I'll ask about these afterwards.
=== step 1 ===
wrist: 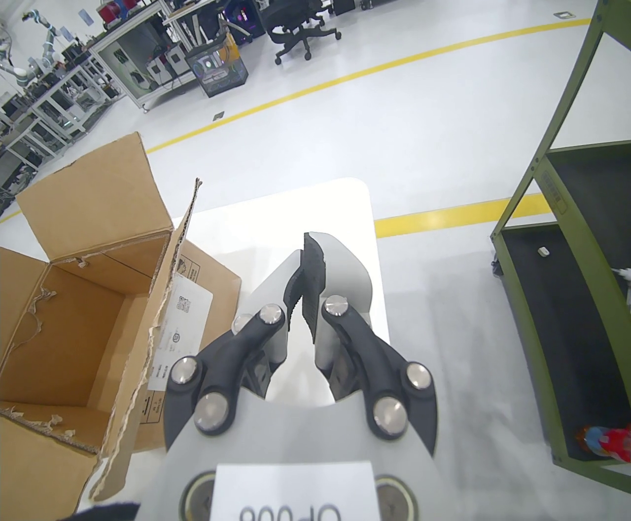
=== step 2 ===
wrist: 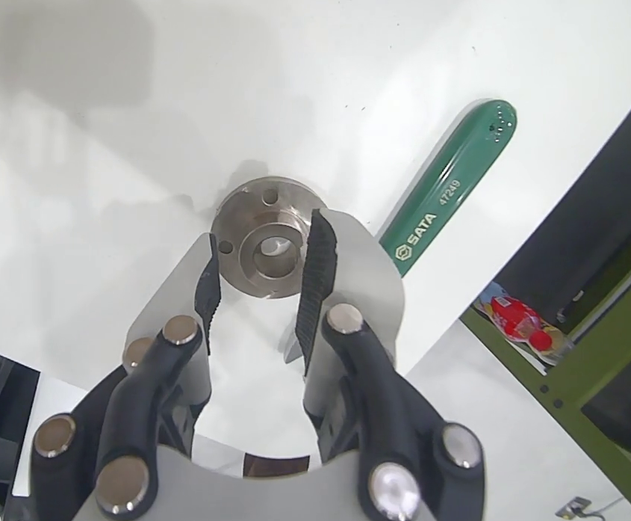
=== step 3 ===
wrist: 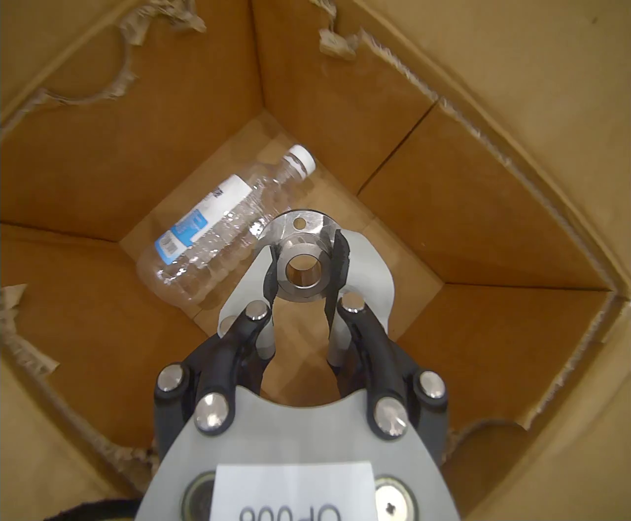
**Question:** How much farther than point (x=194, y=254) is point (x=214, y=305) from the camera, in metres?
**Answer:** Around 0.05 m deeper.

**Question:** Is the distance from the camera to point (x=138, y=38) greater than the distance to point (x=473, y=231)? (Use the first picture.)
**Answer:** Yes.

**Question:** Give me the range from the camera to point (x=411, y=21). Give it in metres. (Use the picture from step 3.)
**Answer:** Close to 0.10 m.

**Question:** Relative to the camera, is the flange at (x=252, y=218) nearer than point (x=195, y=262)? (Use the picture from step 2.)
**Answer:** No.

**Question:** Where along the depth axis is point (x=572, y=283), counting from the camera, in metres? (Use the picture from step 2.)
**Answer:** The depth is 0.88 m.

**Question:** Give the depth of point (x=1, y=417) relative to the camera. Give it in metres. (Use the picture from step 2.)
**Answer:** Estimated at 0.54 m.

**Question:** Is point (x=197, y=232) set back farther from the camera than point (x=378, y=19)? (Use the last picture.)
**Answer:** Yes.

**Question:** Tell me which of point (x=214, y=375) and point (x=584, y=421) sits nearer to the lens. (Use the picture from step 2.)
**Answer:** Going with point (x=214, y=375).

